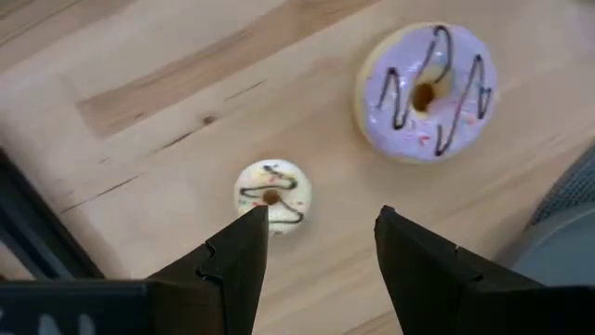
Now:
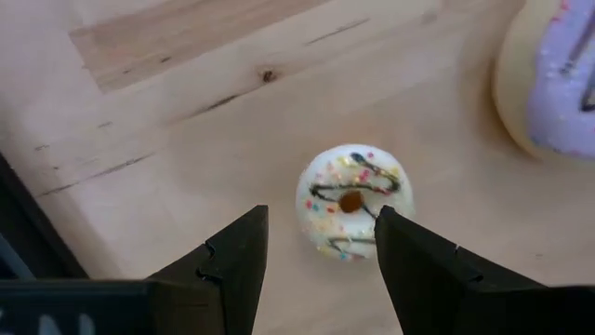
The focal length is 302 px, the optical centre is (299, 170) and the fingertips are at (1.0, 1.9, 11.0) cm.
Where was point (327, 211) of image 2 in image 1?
[252, 204]
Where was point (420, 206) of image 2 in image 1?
[319, 195]
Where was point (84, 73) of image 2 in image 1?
[84, 128]
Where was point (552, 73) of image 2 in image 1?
[372, 109]
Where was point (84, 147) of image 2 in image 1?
[88, 176]
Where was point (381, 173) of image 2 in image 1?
[283, 177]
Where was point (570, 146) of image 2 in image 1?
[392, 150]
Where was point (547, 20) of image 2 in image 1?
[365, 78]
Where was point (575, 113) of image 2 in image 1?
[390, 131]
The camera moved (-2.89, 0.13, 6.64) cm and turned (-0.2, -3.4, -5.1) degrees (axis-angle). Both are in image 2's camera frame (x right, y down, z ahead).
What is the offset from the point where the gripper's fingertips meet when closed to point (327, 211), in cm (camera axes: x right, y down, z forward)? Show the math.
Same point in image 1: (252, 204)
Lens distortion: small
With the camera's turn undone = (252, 204) rotated by (0.2, 3.4, 5.1) degrees = (267, 199)
Disparity in x = 267 - 327 = -60 px
Pixels from centre = 267 - 299 = -32 px
Depth = (focal length * move right - pixels from centre * move ahead) / disparity = (302 * (-2.89) - (-32) * 6.64) / (-60) = (-872.78 - (-212.48)) / (-60) = -660.3 / (-60) = 11.0 cm
Right of the camera = (x - centre x) * depth / focal length = (327 - 299) * 11.0 / 302 = 1.0 cm
Down from the camera = (y - centre y) * depth / focal length = (211 - 170) * 11.0 / 302 = 1.5 cm
From the fingertips = (right, down, depth) - fingertips = (1.0, 1.5, 11.0) - (1.0, 1.9, 11.0) = (0.0, -0.4, 0.0) cm
Would closing now pinch that exact spot? yes
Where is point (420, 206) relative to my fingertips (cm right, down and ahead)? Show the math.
Same point in image 1: (319, 195)
Lens distortion: small
With the camera's turn undone = (319, 195) rotated by (0.2, 3.4, 5.1) degrees = (335, 197)
Disparity in x = 335 - 420 = -85 px
Pixels from centre = 335 - 299 = 36 px
Depth = (focal length * move right - pixels from centre * move ahead) / disparity = (302 * (-2.89) - 36 * 6.64) / (-85) = (-872.78 - 239.04) / (-85) = -1111.82 / (-85) = 13.1 cm
Right of the camera = (x - centre x) * depth / focal length = (420 - 299) * 13.1 / 302 = 5.2 cm
Down from the camera = (y - centre y) * depth / focal length = (206 - 170) * 13.1 / 302 = 1.6 cm
From the fingertips = (right, down, depth) - fingertips = (5.2, 1.6, 13.1) - (1.0, 1.9, 11.0) = (4.2, -0.3, 2.1) cm
Would closing now pinch that exact spot? no
